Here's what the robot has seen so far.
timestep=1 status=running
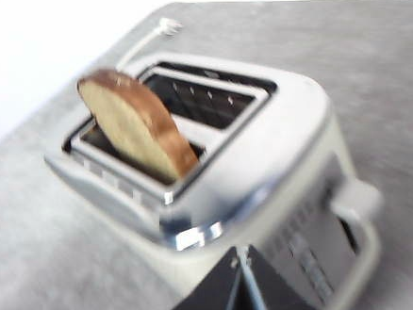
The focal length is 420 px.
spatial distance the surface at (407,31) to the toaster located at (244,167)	17.3 inches
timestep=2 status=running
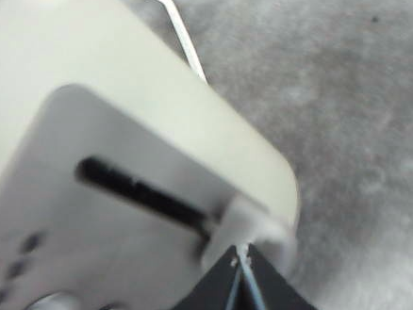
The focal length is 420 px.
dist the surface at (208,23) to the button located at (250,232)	8.7 inches
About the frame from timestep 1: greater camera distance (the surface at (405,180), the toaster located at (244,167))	the surface at (405,180)
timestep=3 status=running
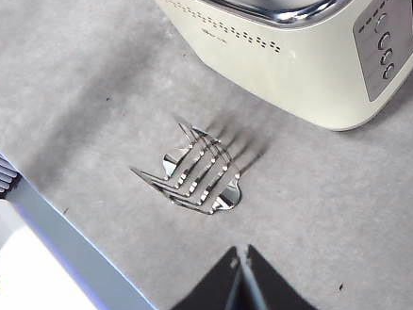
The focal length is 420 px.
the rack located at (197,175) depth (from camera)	18.7 inches
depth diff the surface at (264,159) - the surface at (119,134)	-4.3 inches
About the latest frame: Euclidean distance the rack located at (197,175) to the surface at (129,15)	11.5 inches
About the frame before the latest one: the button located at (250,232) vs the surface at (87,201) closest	the surface at (87,201)
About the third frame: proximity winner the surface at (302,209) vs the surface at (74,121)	the surface at (302,209)
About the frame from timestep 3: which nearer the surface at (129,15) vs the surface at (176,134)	the surface at (176,134)
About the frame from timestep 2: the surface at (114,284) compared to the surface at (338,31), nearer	the surface at (114,284)
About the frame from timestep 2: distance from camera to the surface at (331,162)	8.8 inches
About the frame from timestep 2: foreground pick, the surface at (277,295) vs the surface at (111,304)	the surface at (277,295)
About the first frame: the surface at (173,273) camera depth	11.0 inches
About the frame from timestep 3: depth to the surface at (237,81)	18.2 inches
